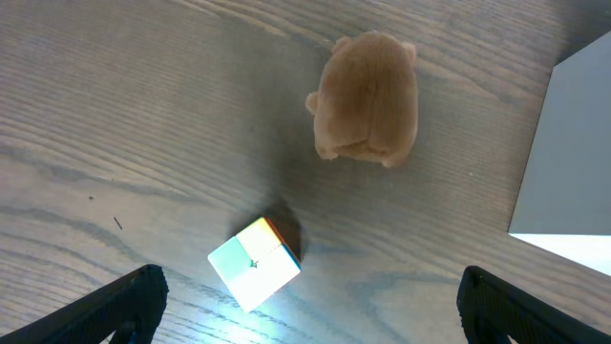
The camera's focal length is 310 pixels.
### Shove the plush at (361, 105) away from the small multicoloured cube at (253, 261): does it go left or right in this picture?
right

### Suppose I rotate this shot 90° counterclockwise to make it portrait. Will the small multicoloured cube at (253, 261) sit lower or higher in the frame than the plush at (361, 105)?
lower

